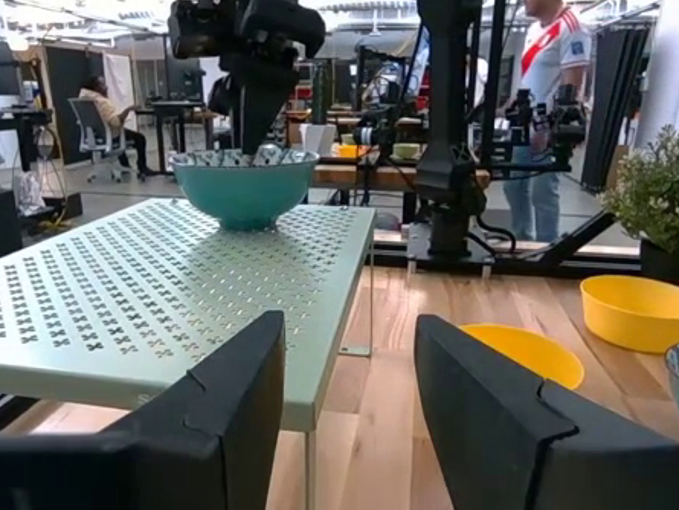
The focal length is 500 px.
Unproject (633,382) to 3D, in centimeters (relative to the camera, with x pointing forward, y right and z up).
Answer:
(48.2, 28.0, -12.1)

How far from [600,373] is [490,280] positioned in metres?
0.27

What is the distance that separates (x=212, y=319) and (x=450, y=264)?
585 millimetres

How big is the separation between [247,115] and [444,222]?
42.4cm

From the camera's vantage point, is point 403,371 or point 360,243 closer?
point 360,243

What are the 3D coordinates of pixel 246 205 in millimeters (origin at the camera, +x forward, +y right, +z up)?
(379, -72, 38)

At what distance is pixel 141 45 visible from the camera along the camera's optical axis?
4.46m

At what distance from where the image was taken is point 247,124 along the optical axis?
1.380ft

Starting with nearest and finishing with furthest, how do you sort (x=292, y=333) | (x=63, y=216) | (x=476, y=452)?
(x=476, y=452)
(x=292, y=333)
(x=63, y=216)

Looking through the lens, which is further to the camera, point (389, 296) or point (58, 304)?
point (389, 296)

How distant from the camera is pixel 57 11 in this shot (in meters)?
4.30

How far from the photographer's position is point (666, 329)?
1.730 ft

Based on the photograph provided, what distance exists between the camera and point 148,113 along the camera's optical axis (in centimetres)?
440.3

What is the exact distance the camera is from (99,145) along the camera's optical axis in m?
4.08

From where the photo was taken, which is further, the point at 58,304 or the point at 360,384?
the point at 360,384

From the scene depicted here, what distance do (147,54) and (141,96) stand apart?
1.292 ft

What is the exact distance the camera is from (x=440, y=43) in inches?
25.53

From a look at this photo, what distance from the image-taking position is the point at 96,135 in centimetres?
407.6

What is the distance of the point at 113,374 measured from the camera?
0.19 m

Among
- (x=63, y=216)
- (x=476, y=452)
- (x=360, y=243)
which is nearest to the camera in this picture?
(x=476, y=452)

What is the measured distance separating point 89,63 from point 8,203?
1870mm

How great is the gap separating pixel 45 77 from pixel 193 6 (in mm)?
4103

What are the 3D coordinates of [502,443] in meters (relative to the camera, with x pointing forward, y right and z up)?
(0.071, 0.023, -0.027)
